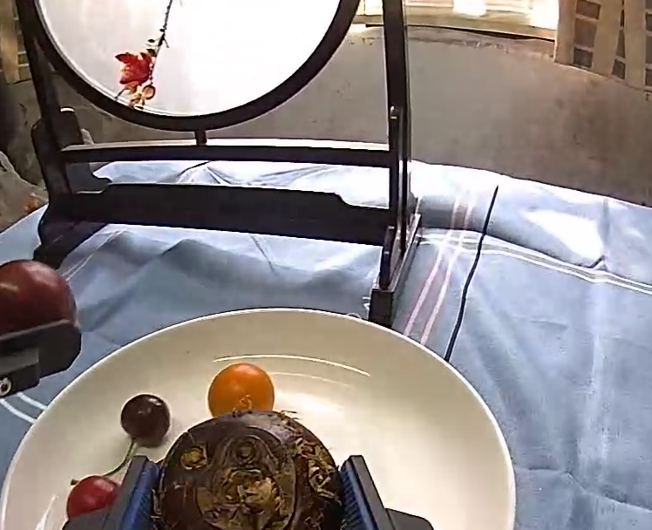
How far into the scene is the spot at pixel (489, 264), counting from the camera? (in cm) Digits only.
45
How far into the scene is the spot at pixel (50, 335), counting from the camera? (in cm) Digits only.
16
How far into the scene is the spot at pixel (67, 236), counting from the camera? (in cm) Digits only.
51
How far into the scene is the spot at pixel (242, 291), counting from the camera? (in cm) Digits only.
44
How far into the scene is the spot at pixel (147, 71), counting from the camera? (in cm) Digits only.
42
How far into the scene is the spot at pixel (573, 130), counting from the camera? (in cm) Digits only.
97
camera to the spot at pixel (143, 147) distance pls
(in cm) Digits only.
46
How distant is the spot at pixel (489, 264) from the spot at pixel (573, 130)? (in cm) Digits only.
68
